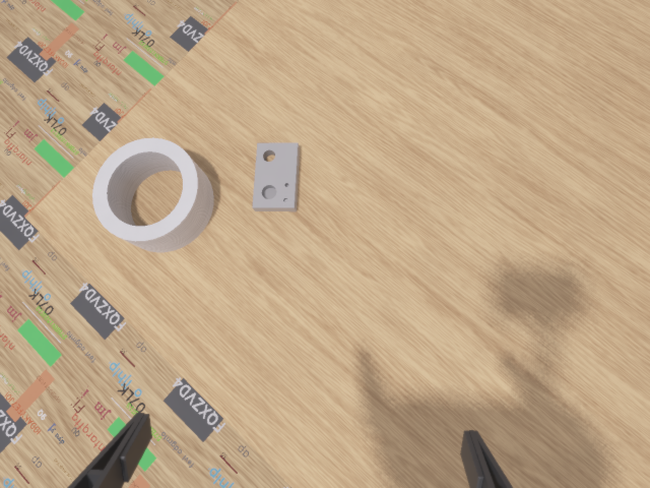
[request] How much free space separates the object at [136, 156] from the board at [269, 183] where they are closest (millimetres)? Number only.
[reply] 45
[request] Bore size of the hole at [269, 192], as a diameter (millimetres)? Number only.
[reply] 15
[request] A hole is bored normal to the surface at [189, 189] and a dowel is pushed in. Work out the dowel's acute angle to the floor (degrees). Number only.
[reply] 90
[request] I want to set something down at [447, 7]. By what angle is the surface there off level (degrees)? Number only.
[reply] 0
